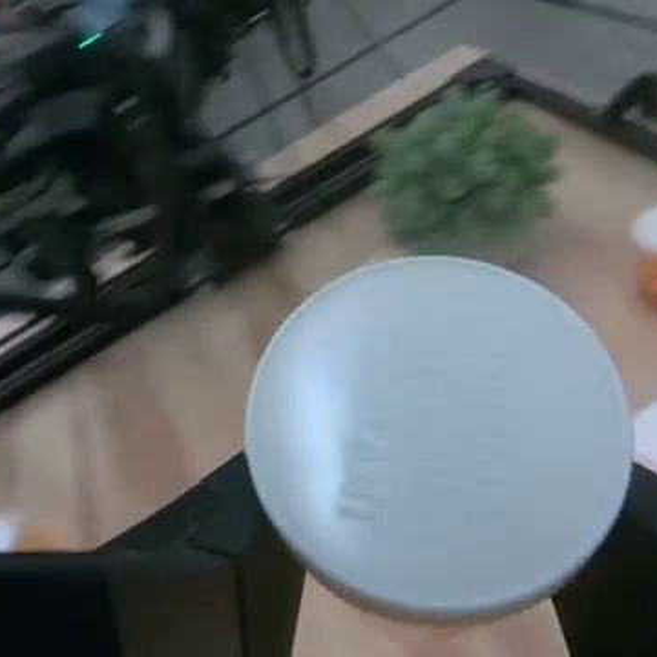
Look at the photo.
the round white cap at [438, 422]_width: 0.046 m
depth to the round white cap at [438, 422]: 0.072 m
